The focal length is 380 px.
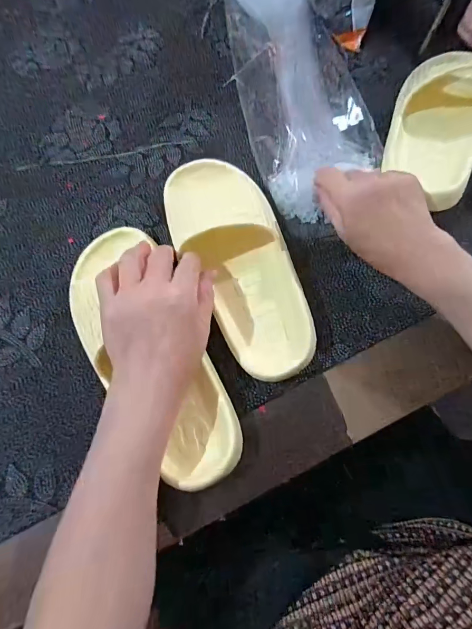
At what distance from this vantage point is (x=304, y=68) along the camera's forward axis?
46.5cm

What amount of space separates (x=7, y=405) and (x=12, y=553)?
12.0 centimetres

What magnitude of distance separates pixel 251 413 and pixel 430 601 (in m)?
0.178

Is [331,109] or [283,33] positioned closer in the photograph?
[331,109]

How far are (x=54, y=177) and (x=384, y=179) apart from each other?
0.366 meters

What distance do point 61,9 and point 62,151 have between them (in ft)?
0.882

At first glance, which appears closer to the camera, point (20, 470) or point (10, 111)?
point (20, 470)

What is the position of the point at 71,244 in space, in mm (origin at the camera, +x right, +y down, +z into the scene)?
(-177, -77, 415)

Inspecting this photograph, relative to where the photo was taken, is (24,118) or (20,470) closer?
(20,470)

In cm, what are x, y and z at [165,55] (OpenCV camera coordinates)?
(-9.4, -35.3, 50.0)

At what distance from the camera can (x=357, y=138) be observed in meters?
0.422

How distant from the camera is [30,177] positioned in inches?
17.54

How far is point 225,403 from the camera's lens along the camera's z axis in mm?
329

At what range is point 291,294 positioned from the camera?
0.348 meters

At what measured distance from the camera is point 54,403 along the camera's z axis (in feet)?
1.212

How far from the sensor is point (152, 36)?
51.2 centimetres

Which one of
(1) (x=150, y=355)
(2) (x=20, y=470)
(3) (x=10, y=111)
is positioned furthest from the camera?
(3) (x=10, y=111)

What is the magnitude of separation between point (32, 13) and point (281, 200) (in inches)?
19.14

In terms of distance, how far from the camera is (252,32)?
49.3 centimetres

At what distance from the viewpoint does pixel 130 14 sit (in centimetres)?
52.8

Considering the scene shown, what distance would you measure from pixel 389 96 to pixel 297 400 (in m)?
0.389

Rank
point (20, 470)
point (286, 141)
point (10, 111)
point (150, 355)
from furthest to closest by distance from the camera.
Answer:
1. point (10, 111)
2. point (286, 141)
3. point (20, 470)
4. point (150, 355)

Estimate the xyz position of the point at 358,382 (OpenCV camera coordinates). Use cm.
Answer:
(11.4, 6.2, 35.5)
